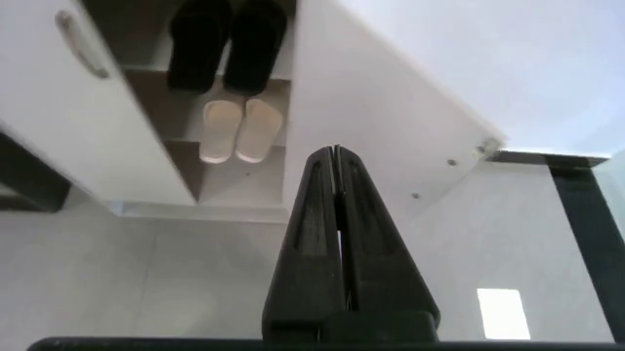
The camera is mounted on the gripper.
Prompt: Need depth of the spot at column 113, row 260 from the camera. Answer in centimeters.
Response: 93.0

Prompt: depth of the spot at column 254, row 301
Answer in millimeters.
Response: 915

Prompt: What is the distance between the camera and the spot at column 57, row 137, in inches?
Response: 24.8

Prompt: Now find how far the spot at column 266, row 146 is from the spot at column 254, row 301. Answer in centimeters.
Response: 46.9

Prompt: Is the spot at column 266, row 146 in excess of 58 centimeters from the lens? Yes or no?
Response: Yes.

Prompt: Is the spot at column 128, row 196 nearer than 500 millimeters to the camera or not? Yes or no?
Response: No.

